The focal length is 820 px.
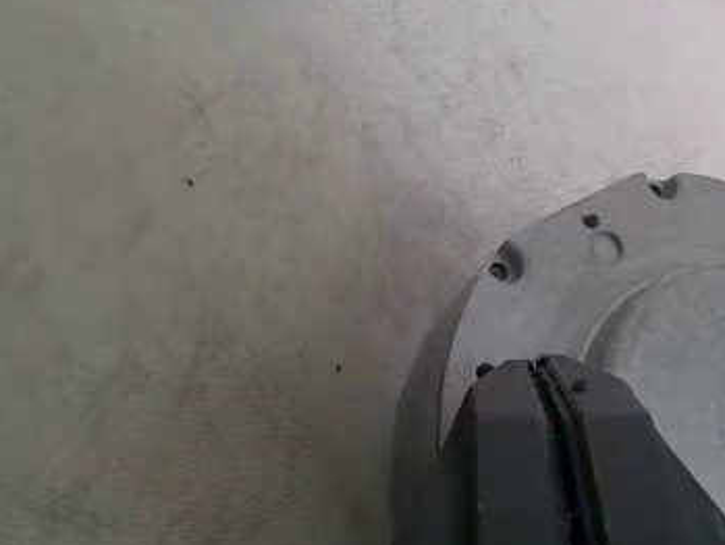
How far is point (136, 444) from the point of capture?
113mm

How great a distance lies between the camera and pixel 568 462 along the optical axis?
71 mm

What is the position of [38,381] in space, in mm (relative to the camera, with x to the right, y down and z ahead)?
(-42, 14, 109)

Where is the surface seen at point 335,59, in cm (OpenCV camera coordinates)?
(-0.5, -4.4, 17.3)

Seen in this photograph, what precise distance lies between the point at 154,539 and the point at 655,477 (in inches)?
2.74

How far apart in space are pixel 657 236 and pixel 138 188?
82 mm

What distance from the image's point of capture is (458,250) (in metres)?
0.173

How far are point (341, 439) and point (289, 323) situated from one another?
2.1 centimetres

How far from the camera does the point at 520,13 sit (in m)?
0.247

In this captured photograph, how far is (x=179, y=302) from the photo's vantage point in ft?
0.416

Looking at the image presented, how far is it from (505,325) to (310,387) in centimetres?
3.6

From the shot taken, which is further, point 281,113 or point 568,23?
point 568,23

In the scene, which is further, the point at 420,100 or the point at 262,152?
the point at 420,100

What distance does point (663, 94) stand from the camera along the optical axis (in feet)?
0.981

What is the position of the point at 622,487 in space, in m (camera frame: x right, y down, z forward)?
(0.021, 0.018, 0.065)

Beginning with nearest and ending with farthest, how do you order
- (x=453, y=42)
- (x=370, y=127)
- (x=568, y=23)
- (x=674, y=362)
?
(x=674, y=362), (x=370, y=127), (x=453, y=42), (x=568, y=23)

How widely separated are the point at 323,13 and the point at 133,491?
11.0 centimetres

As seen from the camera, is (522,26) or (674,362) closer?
(674,362)

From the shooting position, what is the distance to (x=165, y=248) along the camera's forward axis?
129 millimetres

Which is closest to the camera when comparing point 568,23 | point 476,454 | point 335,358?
point 476,454

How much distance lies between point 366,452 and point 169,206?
0.050m

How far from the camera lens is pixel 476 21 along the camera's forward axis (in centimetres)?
22.5

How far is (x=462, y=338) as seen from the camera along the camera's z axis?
0.367 ft
